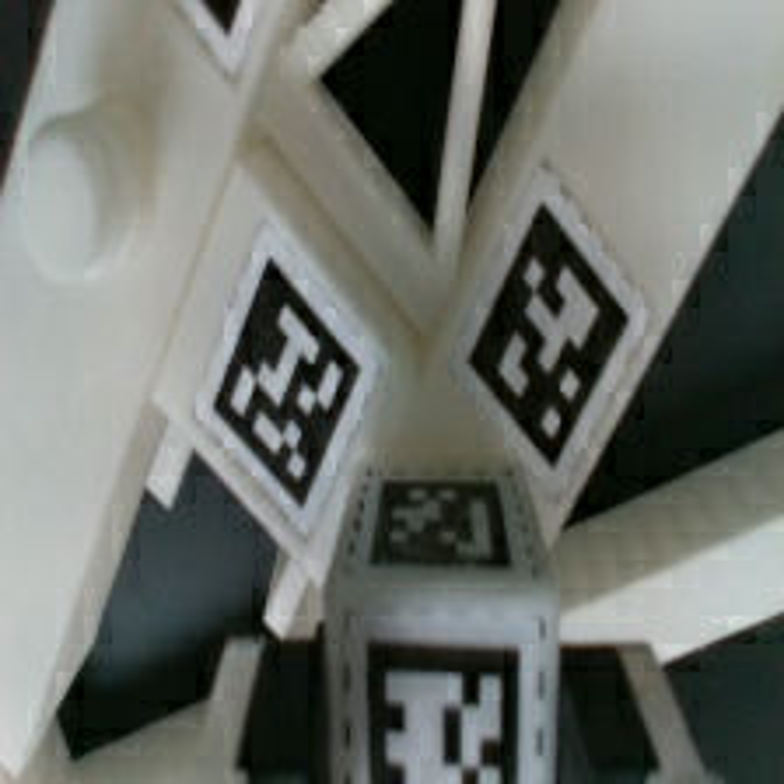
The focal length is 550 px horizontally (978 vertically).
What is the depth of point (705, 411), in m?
0.20
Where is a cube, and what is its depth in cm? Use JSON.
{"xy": [442, 607], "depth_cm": 6.9}
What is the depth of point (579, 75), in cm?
9.1
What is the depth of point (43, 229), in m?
0.08
